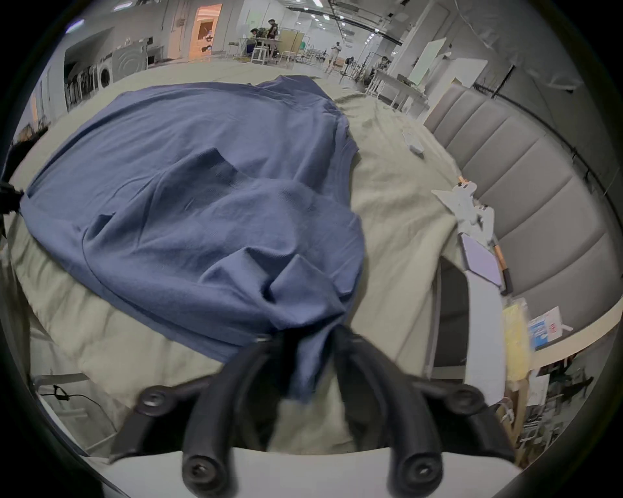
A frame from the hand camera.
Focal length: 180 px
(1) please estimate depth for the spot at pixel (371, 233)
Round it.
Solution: about 18cm
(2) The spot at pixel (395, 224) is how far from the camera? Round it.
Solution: about 20cm
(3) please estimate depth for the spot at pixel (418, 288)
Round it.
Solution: about 17cm
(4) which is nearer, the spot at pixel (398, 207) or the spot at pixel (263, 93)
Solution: the spot at pixel (398, 207)
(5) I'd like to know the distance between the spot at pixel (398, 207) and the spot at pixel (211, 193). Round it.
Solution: about 22cm
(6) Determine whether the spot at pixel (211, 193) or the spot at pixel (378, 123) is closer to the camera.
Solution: the spot at pixel (211, 193)
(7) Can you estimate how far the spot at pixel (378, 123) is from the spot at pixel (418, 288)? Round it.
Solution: about 46cm
